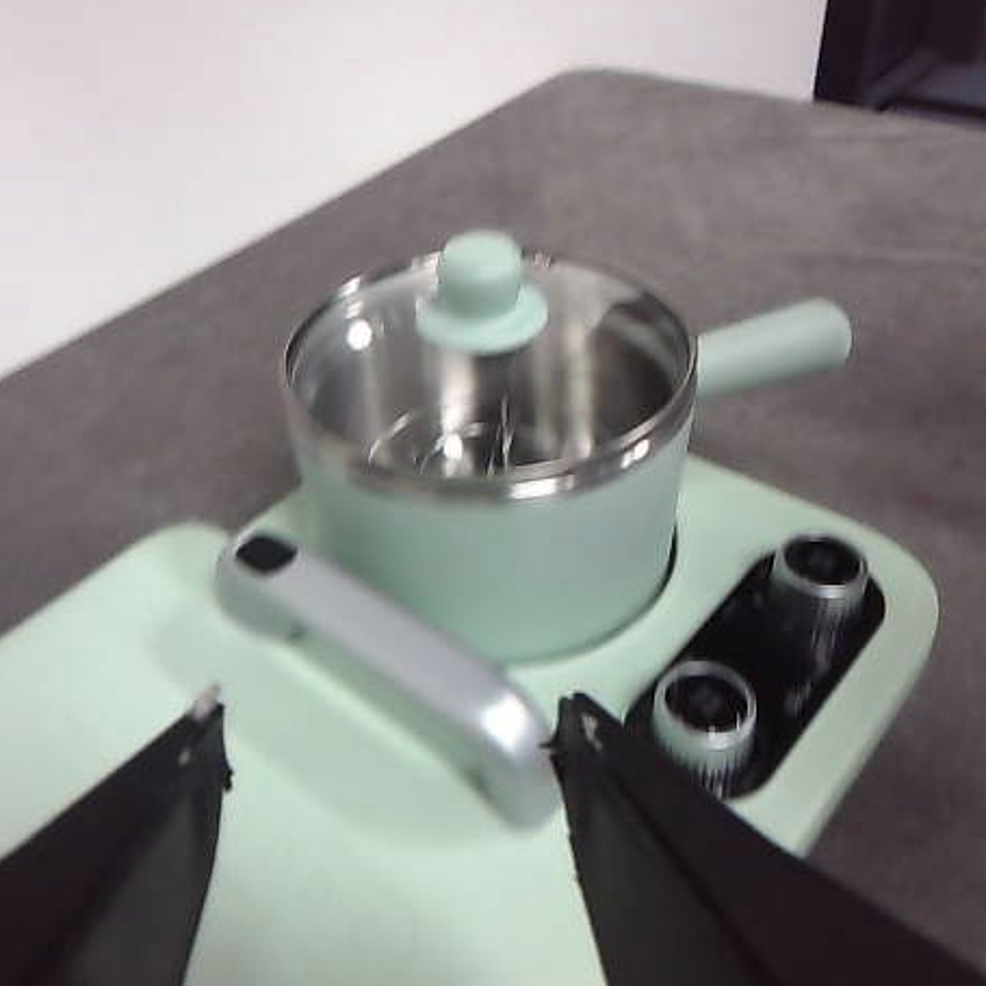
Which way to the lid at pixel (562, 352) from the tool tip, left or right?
Right

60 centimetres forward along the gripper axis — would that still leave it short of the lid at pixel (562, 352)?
No

